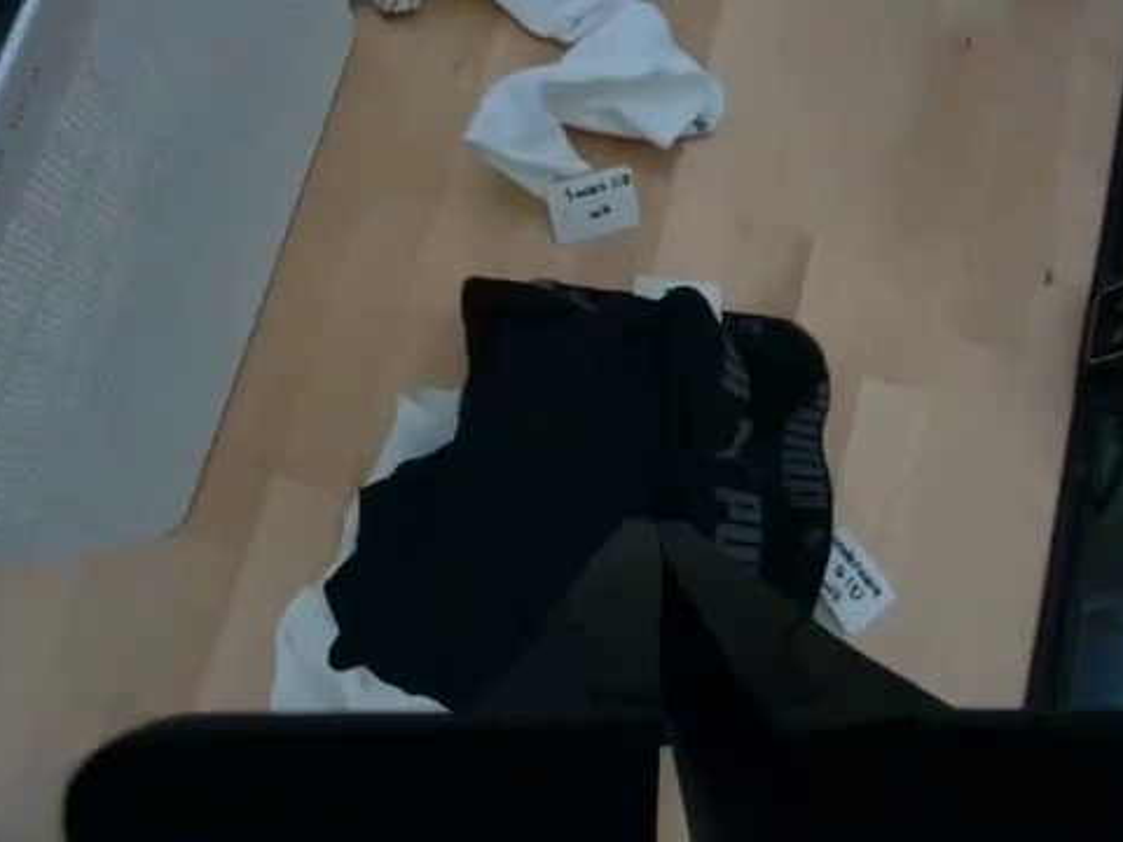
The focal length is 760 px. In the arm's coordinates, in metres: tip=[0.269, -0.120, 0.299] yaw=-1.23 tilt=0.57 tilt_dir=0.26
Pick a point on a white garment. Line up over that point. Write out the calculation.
White garment: pixel (623, 90)
Where the gripper would land: (584, 586)
Error right in the picture ≈ 0.020 m
Error up in the picture ≈ 0.265 m
Picture right, in the arm's axes = (cos(yaw), sin(yaw)) = (cos(-1.23), sin(-1.23)) = (0.334, -0.942)
Picture up, in the arm's axes = (-sin(yaw), cos(yaw)) = (0.942, 0.334)
Move = error right * picture right + error up * picture up = 0.020 * (0.334, -0.942) + 0.265 * (0.942, 0.334) = (0.256, 0.070) m
Target = tip + move = (0.269, -0.120) + (0.256, 0.070) = (0.525, -0.050) m
Distance to move = sqrt(0.256^2 + 0.070^2) = 0.265 m
Lined up before moving (within 0.02 m)? 0.265 >= 0.02, so no
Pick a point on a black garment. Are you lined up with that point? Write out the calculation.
Black garment: pixel (644, 410)
Where the gripper would land: (584, 586)
Error right in the picture ≈ 0.026 m
Error up in the picture ≈ 0.080 m
Picture right, in the arm's axes = (cos(yaw), sin(yaw)) = (cos(-1.23), sin(-1.23)) = (0.334, -0.942)
Picture up, in the arm's axes = (-sin(yaw), cos(yaw)) = (0.942, 0.334)
Move = error right * picture right + error up * picture up = 0.026 * (0.334, -0.942) + 0.080 * (0.942, 0.334) = (0.084, 0.002) m
Target = tip + move = (0.269, -0.120) + (0.084, 0.002) = (0.353, -0.118) m
Distance to move = sqrt(0.084^2 + 0.002^2) = 0.084 m
Lined up (within 0.02 m)? 0.084 >= 0.02, so no
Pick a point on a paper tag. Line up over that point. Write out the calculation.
Paper tag: pixel (593, 199)
Where the gripper would land: (584, 586)
Error right in the picture ≈ 0.004 m
Error up in the picture ≈ 0.211 m
Picture right, in the arm's axes = (cos(yaw), sin(yaw)) = (cos(-1.23), sin(-1.23)) = (0.334, -0.942)
Picture up, in the arm's axes = (-sin(yaw), cos(yaw)) = (0.942, 0.334)
Move = error right * picture right + error up * picture up = 0.004 * (0.334, -0.942) + 0.211 * (0.942, 0.334) = (0.200, 0.067) m
Target = tip + move = (0.269, -0.120) + (0.200, 0.067) = (0.469, -0.053) m
Distance to move = sqrt(0.200^2 + 0.067^2) = 0.211 m
Lined up before moving (within 0.02 m)? 0.211 >= 0.02, so no
